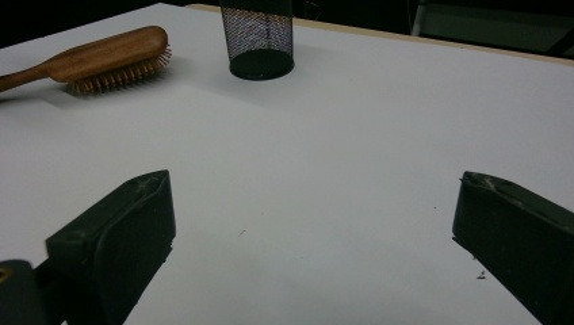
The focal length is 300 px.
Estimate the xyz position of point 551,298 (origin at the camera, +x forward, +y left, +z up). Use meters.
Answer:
(0.066, -0.060, -0.031)

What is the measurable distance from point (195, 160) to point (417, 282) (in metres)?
0.184

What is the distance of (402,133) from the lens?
264 millimetres

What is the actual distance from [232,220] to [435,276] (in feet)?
0.420

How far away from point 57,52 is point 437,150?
0.530 m

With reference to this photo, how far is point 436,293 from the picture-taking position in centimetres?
15.8

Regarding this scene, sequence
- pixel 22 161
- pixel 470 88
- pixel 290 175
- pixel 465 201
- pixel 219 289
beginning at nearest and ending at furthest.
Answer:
1. pixel 465 201
2. pixel 219 289
3. pixel 290 175
4. pixel 22 161
5. pixel 470 88

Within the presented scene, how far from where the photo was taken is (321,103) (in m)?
0.306

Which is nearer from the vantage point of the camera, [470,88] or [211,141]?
[211,141]

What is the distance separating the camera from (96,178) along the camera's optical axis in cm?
23.5

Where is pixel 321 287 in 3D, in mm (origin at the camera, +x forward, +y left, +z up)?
(163, -19, -70)

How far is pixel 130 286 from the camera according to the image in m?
0.065

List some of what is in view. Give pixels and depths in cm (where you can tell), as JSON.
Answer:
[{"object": "brush", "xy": [102, 60], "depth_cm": 31.8}, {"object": "mesh cup", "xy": [259, 37]}]

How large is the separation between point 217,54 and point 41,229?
29.9 cm

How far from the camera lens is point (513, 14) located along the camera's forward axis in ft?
4.468

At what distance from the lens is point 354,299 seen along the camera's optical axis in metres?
0.157

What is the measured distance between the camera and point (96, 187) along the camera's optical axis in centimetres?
22.6

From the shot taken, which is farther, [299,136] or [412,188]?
[299,136]
